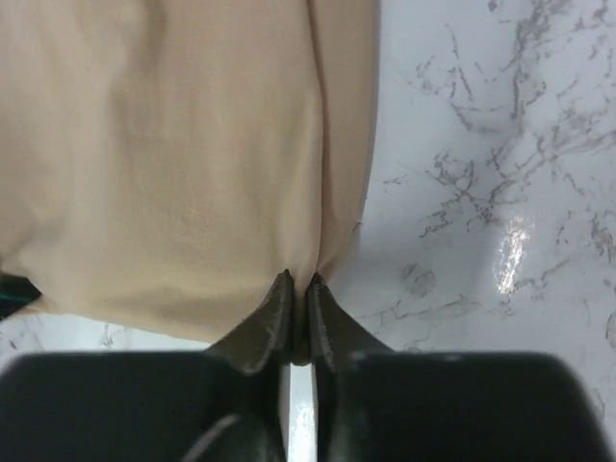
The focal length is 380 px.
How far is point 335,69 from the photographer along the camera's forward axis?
5.30 inches

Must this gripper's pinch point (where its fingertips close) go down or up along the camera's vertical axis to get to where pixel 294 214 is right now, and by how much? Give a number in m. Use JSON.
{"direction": "up", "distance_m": 0.028}

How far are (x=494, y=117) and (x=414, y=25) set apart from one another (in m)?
0.040

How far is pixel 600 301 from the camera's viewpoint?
119 mm

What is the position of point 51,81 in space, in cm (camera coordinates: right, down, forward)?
(-12.4, -7.4, 18.2)

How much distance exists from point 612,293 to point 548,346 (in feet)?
0.086

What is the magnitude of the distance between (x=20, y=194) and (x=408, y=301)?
0.216 metres

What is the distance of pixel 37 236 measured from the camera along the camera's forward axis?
8.31 inches

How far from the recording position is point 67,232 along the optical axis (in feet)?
0.657

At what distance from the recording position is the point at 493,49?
0.382 feet

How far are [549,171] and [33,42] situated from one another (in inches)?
8.98

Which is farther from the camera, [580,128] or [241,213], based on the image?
[241,213]

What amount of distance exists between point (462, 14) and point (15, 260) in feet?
0.824

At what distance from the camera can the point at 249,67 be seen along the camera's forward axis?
14.2 cm

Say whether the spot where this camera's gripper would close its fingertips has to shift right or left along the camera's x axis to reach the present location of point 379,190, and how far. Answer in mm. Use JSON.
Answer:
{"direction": "right", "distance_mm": 29}

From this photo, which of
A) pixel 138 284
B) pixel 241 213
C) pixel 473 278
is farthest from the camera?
pixel 138 284

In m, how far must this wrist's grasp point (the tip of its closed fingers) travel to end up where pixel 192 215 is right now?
0.058

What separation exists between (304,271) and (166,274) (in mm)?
72

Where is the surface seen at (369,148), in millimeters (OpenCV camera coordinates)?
(23, -30, 138)

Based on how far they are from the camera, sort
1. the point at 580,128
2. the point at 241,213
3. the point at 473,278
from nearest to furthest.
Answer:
the point at 580,128, the point at 473,278, the point at 241,213

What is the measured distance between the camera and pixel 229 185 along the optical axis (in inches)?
6.12

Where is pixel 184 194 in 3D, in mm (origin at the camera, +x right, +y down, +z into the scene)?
(-54, -16, 165)

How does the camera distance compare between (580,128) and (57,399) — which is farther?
(580,128)

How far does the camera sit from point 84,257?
0.195 m

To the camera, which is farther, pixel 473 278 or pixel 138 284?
pixel 138 284

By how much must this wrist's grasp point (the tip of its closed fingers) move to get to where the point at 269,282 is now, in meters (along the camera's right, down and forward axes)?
(-0.013, 0.000, 0.007)

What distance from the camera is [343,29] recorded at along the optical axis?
13.0 centimetres
